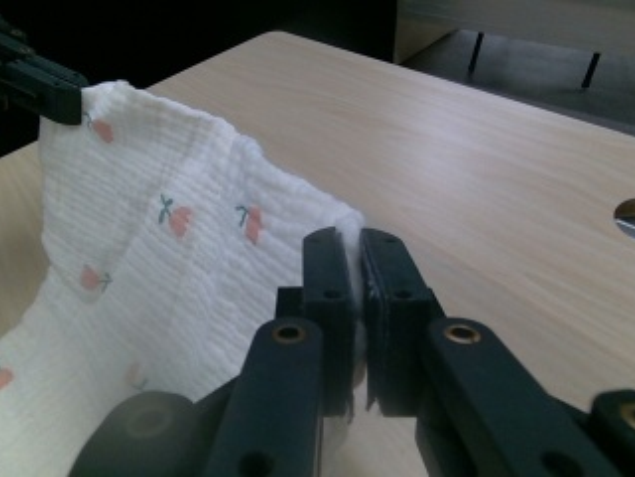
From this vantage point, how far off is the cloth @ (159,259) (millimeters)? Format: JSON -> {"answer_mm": 223}
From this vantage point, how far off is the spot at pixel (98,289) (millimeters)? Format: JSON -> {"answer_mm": 265}
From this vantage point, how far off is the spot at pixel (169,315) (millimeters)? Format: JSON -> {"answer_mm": 216}
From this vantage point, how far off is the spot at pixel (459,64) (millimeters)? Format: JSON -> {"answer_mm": 1822}
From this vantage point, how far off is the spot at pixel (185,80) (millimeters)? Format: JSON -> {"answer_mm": 568}
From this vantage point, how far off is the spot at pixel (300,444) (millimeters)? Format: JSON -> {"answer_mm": 47}
